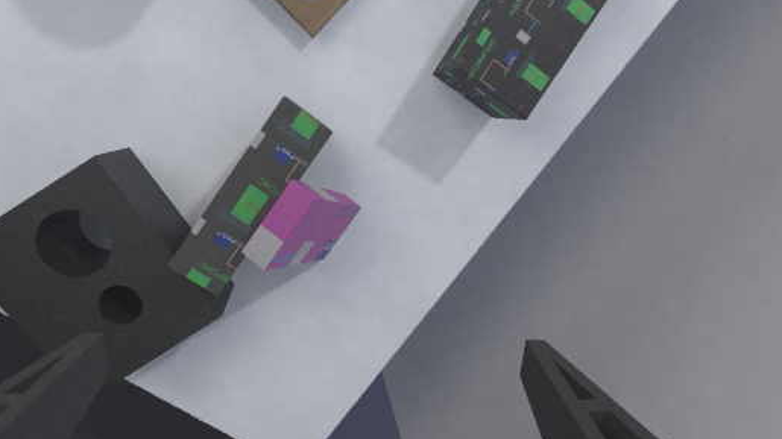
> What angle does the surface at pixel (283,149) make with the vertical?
90 deg
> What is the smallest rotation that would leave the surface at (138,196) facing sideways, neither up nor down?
0 deg
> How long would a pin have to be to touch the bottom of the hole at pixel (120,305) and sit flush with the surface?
3.4 centimeters
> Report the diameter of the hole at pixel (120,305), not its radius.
2.8 centimeters
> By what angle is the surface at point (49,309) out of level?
0 deg
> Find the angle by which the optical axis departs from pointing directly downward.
15 deg
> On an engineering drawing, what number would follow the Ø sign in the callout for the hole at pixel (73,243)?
4.5 centimeters
